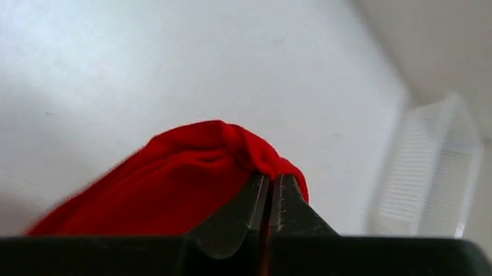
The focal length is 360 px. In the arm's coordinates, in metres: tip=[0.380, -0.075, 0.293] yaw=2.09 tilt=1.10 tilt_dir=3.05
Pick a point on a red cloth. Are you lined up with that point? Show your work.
Red cloth: pixel (193, 167)
Spot straight below the gripper: (60, 140)
Error right in the picture ≈ -0.019 m (as if seen from straight overhead; perspective puts the point's pixel right of the landing spot)
Error up in the picture ≈ 0.003 m
Picture right, in the arm's axes = (cos(yaw), sin(yaw)) = (cos(2.09), sin(2.09)) = (-0.496, 0.868)
Picture up, in the arm's axes = (-sin(yaw), cos(yaw)) = (-0.868, -0.496)
Move = error right × picture right + error up × picture up = -0.019 × (-0.496, 0.868) + 0.003 × (-0.868, -0.496) = (0.007, -0.018) m
New position = tip + move = (0.380, -0.075) + (0.007, -0.018) = (0.387, -0.093) m
Distance to move = √(0.007² + (-0.018)²) = 0.019 m
Lined up (within 0.02 m)? 0.019 < 0.02, so yes
